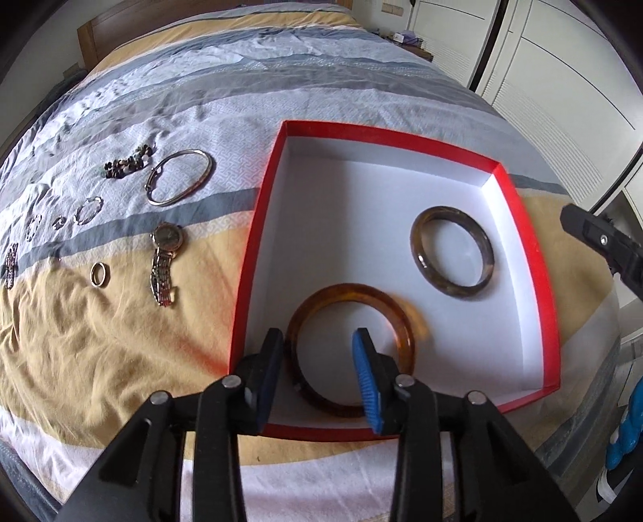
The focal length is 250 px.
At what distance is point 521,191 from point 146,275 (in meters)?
0.386

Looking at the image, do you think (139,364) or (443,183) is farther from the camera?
(443,183)

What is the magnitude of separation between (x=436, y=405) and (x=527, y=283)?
0.159 meters

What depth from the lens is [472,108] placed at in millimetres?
316

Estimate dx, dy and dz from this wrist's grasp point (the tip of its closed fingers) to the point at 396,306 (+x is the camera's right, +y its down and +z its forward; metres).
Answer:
(0.047, -0.013, 0.011)

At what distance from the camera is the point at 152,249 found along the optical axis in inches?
6.06

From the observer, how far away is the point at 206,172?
0.189m

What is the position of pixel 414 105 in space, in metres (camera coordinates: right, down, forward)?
(0.134, -0.228, 0.267)

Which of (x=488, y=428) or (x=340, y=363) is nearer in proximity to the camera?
(x=488, y=428)

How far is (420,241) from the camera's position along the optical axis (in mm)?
163

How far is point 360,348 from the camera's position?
0.100m

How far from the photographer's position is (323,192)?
0.184 meters

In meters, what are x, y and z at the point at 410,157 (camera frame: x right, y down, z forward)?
(0.082, -0.100, 0.191)

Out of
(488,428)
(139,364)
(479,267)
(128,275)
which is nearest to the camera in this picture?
(488,428)

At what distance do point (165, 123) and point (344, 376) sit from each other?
34.0cm

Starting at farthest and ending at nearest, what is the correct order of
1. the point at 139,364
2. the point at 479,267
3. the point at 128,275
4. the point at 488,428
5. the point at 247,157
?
the point at 247,157, the point at 479,267, the point at 128,275, the point at 139,364, the point at 488,428

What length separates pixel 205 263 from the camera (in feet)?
0.494

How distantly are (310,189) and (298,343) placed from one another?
0.115 meters

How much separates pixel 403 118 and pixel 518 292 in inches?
9.03

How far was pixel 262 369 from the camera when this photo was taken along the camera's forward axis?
84 millimetres

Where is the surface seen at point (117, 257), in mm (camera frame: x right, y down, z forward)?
(-160, -11, 148)

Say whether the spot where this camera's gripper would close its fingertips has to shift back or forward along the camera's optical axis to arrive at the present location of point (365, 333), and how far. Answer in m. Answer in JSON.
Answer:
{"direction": "back", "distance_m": 0.021}

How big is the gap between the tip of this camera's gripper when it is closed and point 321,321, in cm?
1.2

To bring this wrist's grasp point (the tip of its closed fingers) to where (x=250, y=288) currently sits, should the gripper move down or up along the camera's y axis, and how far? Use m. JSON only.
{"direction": "up", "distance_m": 0.025}

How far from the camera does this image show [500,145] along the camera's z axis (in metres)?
0.259
